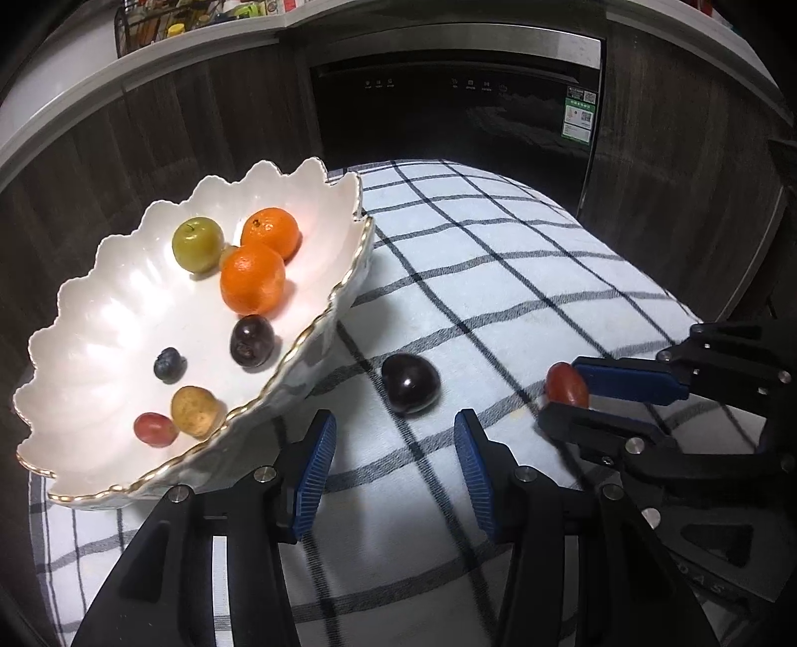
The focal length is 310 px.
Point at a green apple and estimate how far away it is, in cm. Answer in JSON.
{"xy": [197, 243], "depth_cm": 19.7}
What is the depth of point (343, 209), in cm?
17.2
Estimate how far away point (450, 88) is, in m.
0.371
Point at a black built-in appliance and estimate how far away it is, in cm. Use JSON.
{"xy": [459, 99], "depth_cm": 38.1}
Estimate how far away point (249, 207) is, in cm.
23.1
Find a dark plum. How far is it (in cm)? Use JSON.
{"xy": [411, 383], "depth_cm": 13.1}
